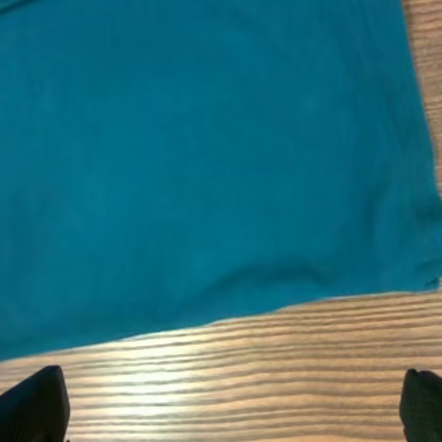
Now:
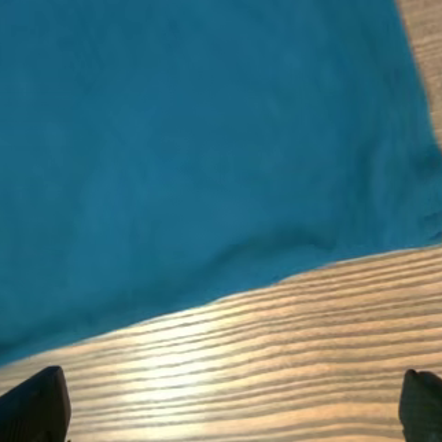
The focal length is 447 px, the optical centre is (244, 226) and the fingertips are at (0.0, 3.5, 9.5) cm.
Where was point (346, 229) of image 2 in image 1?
[346, 267]
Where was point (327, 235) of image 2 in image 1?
[327, 271]
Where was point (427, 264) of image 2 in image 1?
[419, 308]
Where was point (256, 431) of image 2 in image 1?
out of view
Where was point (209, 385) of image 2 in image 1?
[194, 405]
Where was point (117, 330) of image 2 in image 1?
[109, 342]
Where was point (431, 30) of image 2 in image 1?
out of view
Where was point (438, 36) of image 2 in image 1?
out of view
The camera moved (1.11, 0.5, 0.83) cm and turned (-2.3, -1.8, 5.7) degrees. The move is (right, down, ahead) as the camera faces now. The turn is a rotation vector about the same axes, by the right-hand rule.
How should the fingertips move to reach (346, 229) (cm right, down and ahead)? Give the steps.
Match in image 1: (346, 267)
Lens distortion: small
Corrected for the turn = (346, 267) rotated by (2.3, 1.8, -5.7) degrees = (363, 238)
Parallax in x = 363 - 346 = 17 px
Pixels from centre = 363 - 244 = 119 px
Depth = (focal length * move right - pixels from centre * move ahead) / parallax = (447 * 1.11 - 119 * 0.83) / 17 = (496.17 - 98.77) / 17 = 397.4 / 17 = 23.4 cm
Right of the camera = (x - centre x) * depth / focal length = (346 - 244) * 23.4 / 447 = 5.3 cm
Down from the camera = (y - centre y) * depth / focal length = (229 - 226) * 23.4 / 447 = 0.2 cm
From the fingertips = (right, down, depth) - fingertips = (5.3, 0.2, 23.4) - (0.0, 3.5, 9.5) = (5.3, -3.3, 13.9) cm
Between the fingers? no
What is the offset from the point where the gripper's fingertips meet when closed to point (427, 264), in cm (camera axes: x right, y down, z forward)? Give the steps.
Match in image 1: (419, 308)
Lens distortion: small
Corrected for the turn = (419, 308) rotated by (2.3, 1.8, -5.7) degrees = (441, 272)
Parallax in x = 441 - 427 = 14 px
Pixels from centre = 441 - 244 = 197 px
Depth = (focal length * move right - pixels from centre * move ahead) / parallax = (447 * 1.11 - 197 * 0.83) / 14 = (496.17 - 163.51) / 14 = 332.66 / 14 = 23.8 cm
Right of the camera = (x - centre x) * depth / focal length = (427 - 244) * 23.8 / 447 = 9.7 cm
Down from the camera = (y - centre y) * depth / focal length = (264 - 226) * 23.8 / 447 = 2.0 cm
From the fingertips = (right, down, depth) - fingertips = (9.7, 2.0, 23.8) - (0.0, 3.5, 9.5) = (9.7, -1.5, 14.3) cm
Between the fingers? no
